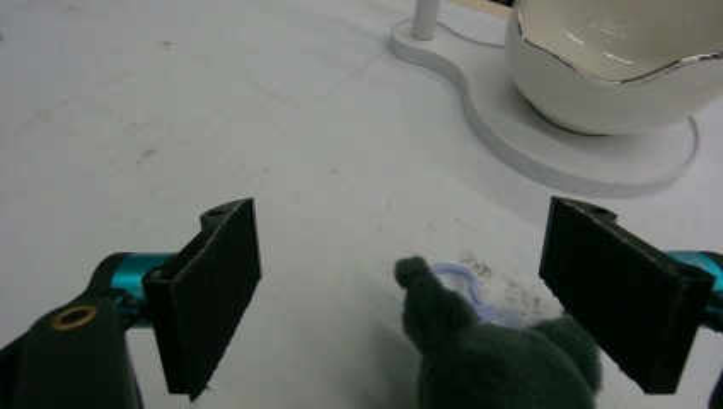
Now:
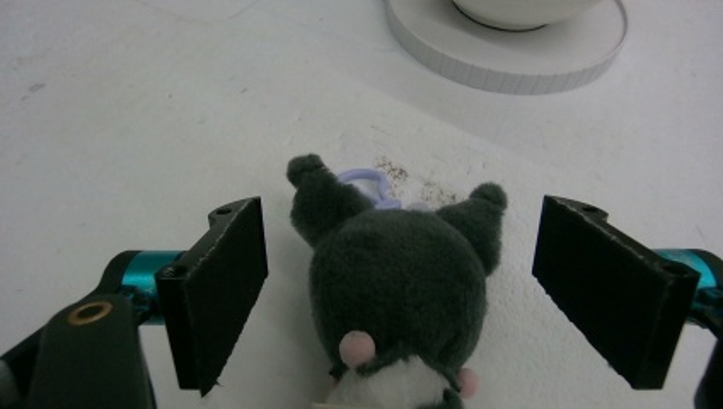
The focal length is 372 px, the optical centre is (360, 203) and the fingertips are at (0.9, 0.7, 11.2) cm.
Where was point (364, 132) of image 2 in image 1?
[447, 224]
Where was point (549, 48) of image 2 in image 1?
[624, 157]
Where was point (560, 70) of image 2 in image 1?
[636, 181]
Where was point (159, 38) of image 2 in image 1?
[256, 113]
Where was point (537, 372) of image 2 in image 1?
out of view
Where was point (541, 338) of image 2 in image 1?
out of view
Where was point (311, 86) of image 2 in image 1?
[396, 172]
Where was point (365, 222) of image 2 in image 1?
[487, 343]
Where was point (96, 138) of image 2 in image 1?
[200, 208]
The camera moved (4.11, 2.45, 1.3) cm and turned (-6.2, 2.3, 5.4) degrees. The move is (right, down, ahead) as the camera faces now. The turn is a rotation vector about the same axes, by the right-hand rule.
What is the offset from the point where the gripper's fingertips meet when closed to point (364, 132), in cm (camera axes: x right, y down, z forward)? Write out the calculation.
Same point in image 1: (447, 224)
Lens distortion: small
Without the rotation = (447, 224) rotated by (6.2, -2.3, -5.4) degrees = (431, 176)
Shift in x = 431 - 364 = 67 px
Pixels from centre = 431 - 360 = 71 px
Depth = (focal length * move right - pixels from centre * move ahead) / shift = (372 * 4.11 - 71 * 1.3) / 67 = (1528.92 - 92.3) / 67 = 1436.62 / 67 = 21.4 cm
Right of the camera = (x - centre x) * depth / focal length = (364 - 360) * 21.4 / 372 = 0.2 cm
Down from the camera = (y - centre y) * depth / focal length = (132 - 203) * 21.4 / 372 = -4.1 cm
From the fingertips = (right, down, depth) - fingertips = (0.2, -4.1, 21.4) - (0.9, 0.7, 11.2) = (-0.7, -4.8, 10.2) cm
Would closing now pinch that exact spot? no
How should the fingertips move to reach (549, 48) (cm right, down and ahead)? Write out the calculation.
Same point in image 1: (624, 157)
Lens distortion: small
Without the rotation = (624, 157) rotated by (6.2, -2.3, -5.4) degrees = (601, 93)
Shift in x = 601 - 549 = 52 px
Pixels from centre = 601 - 360 = 241 px
Depth = (focal length * move right - pixels from centre * move ahead) / shift = (372 * 4.11 - 241 * 1.3) / 52 = (1528.92 - 313.3) / 52 = 1215.62 / 52 = 23.4 cm
Right of the camera ~ 12.0 cm
Down from the camera ~ -9.9 cm
From the fingertips = (right, down, depth) - fingertips = (12.0, -9.9, 23.4) - (0.9, 0.7, 11.2) = (11.1, -10.6, 12.2) cm
Would closing now pinch that exact spot? no
